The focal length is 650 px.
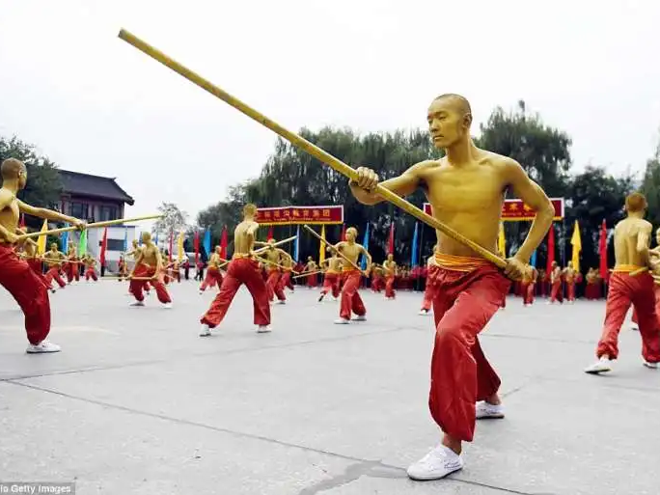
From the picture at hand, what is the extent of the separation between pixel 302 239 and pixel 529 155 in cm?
1200

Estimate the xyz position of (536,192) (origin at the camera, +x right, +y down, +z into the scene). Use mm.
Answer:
(1132, -301, 3530)

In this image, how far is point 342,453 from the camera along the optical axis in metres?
3.05

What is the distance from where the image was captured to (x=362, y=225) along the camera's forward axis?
3341cm

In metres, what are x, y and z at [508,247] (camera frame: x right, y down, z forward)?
(7.90, 0.00, 28.53)

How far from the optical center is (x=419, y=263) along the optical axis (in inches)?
1223

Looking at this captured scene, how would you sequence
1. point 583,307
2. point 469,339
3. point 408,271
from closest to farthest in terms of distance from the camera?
1. point 469,339
2. point 583,307
3. point 408,271

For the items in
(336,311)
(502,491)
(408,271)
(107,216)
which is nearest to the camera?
(502,491)

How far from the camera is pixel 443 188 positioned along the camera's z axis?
136 inches

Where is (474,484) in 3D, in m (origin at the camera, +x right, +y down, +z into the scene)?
(0.59, 0.98, 2.66)

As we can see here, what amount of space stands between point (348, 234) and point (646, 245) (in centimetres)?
602

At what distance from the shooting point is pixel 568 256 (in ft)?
95.7

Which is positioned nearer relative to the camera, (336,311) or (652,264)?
(652,264)

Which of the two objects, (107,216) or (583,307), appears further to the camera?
(107,216)

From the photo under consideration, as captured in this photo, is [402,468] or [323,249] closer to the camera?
[402,468]

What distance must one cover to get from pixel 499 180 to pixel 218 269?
15279 millimetres

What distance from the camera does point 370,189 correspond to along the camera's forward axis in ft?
10.2

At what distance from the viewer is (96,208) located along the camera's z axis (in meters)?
52.6

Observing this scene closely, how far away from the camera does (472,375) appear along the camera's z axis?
2950 mm

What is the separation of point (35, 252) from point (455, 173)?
11211mm

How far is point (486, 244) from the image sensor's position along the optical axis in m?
3.45

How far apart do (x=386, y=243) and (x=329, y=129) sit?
694 centimetres

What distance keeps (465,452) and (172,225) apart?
196 feet
